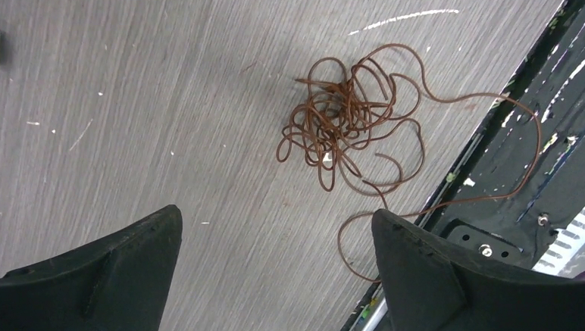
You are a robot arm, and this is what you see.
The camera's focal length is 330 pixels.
From where the picture was taken, the spot at pixel (399, 161) is about 10.8 inches away.
The 3D distance between the spot at pixel (214, 228) and the spot at pixel (399, 161) comes to 6.8 inches.
The spot at pixel (45, 42) has a depth from the camera of 9.7 inches.
In the depth comparison of the spot at pixel (196, 251) and the spot at pixel (470, 120), the closer one is the spot at pixel (470, 120).
